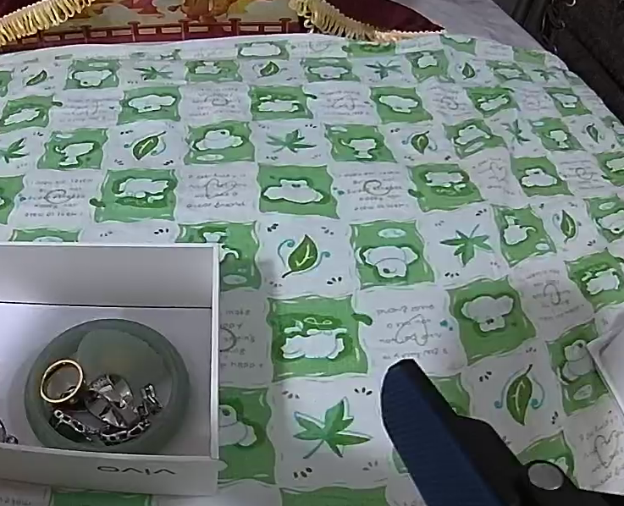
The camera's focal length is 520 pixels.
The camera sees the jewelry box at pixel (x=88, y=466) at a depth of 15.2cm.
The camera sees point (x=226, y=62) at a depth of 39.1cm.
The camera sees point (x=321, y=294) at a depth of 25.3cm.
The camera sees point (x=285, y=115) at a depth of 34.8cm.
